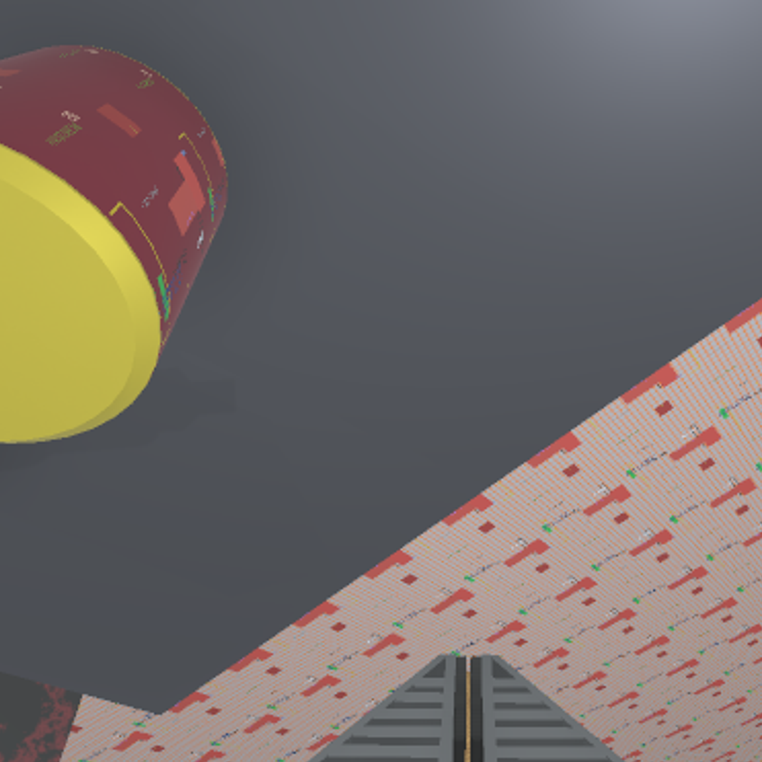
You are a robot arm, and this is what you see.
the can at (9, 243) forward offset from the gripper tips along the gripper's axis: 0.010 m.
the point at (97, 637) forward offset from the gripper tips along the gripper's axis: 0.165 m.
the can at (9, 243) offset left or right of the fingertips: Left: 0.087 m.
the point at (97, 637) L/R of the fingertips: Left.
